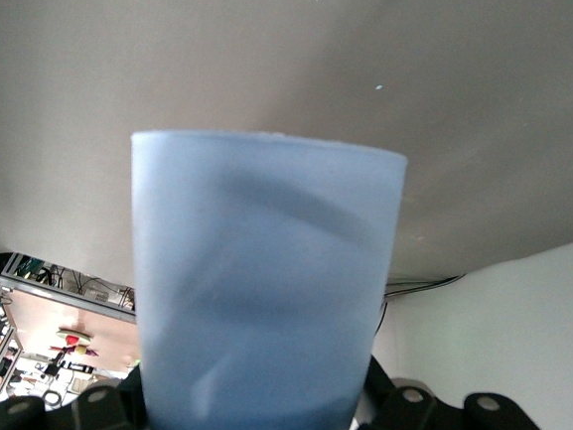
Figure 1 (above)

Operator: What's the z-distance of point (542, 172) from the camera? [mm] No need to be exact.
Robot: 625
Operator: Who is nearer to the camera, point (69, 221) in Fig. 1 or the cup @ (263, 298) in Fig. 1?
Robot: cup @ (263, 298) in Fig. 1
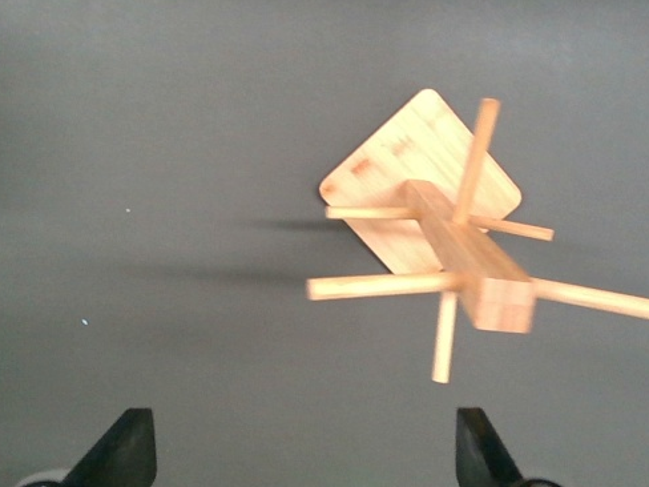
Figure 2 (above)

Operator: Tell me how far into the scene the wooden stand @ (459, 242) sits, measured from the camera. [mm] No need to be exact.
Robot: 291
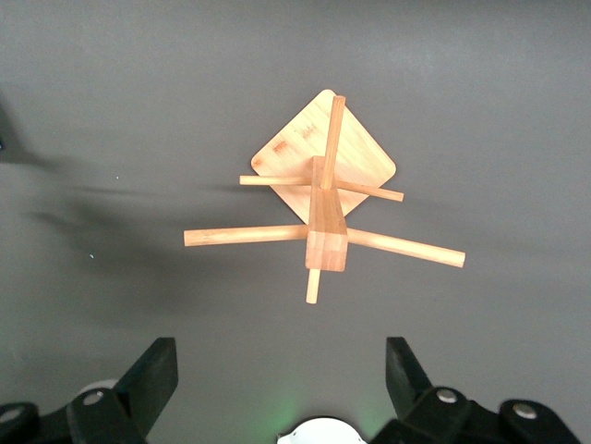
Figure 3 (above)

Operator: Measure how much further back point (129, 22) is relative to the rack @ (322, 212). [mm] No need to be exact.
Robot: 243
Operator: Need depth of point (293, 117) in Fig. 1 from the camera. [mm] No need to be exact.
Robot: 609
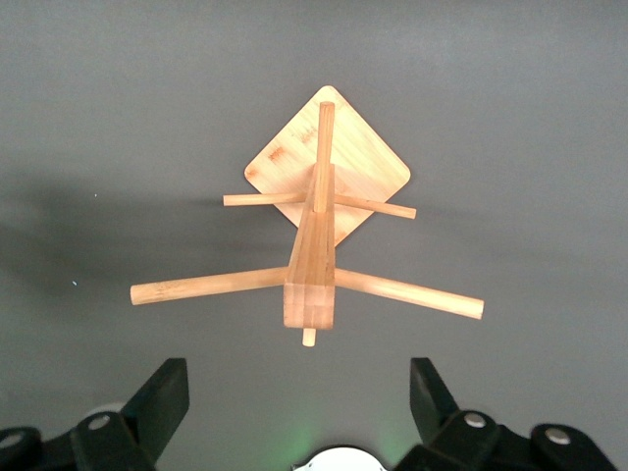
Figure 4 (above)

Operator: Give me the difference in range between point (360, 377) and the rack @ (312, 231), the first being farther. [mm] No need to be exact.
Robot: 359
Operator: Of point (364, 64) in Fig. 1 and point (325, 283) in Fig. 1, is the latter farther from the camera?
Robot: no
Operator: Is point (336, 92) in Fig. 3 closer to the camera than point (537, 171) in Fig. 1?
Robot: yes
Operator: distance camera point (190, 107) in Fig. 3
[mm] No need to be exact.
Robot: 529
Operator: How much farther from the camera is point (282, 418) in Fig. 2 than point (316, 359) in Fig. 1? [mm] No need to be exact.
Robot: 538
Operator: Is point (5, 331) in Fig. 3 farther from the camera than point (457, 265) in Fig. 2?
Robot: yes
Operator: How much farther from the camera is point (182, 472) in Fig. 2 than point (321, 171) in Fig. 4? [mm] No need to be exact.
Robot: 389
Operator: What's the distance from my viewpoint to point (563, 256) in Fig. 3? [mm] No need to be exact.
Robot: 565
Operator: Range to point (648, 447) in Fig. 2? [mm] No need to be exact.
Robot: 617
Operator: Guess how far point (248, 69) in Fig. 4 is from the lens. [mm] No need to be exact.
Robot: 467
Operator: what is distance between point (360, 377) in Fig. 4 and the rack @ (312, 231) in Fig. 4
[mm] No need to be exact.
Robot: 432
